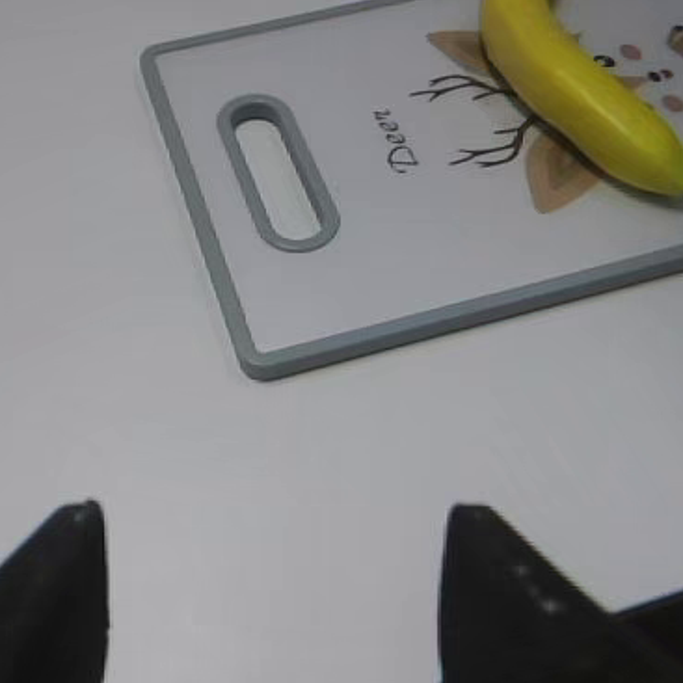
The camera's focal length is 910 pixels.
Input: How far across, left or right, is the banana near (x=551, y=73) from the jaws, in cm? Answer in a sentence.
Output: Seen from the wrist camera, the banana near (x=551, y=73) is offset from the fingertips by 14.0 cm right.
Input: How long is a straight line from the fingertips to the cutting board near (x=456, y=218), in cm? Answer in a sentence.
Output: The cutting board near (x=456, y=218) lies roughly 33.8 cm from the fingertips.
Input: how much up/down does the arm need to go, in the end effector's frame, to face the banana near (x=551, y=73) straight on
In cm, please. Answer in a sentence.
Output: In the tool frame, the banana near (x=551, y=73)'s up/down displacement from the approach line is 2.7 cm up.
Input: What advance is still needed to bring the fingertips level with the banana near (x=551, y=73), in cm? Answer in a sentence.
Output: Measured along the approach axis, the fingertips are short of the banana near (x=551, y=73) by 35.9 cm.
